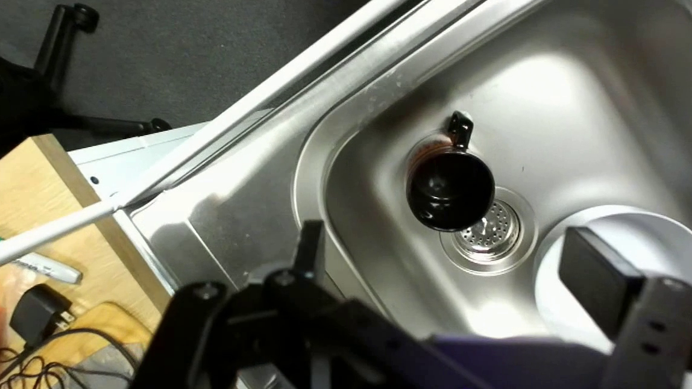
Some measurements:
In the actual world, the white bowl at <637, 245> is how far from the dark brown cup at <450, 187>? roughly 24.1 cm
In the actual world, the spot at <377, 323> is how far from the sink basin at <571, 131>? roughly 48.8 cm
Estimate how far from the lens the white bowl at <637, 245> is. roughly 50.7 cm
